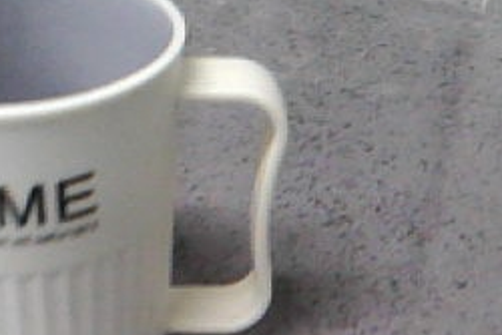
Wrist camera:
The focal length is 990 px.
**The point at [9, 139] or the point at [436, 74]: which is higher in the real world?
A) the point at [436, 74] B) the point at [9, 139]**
B) the point at [9, 139]

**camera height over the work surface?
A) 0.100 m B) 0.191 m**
B) 0.191 m

